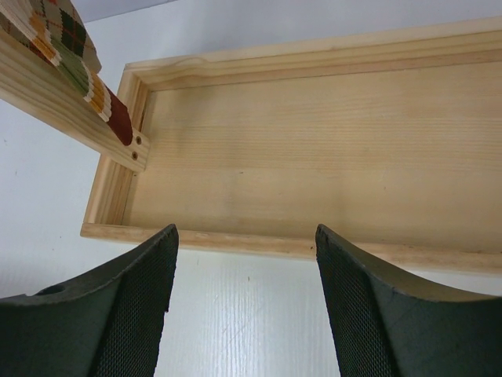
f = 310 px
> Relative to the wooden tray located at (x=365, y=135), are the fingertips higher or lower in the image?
lower
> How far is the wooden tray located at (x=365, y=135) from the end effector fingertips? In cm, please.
24.3
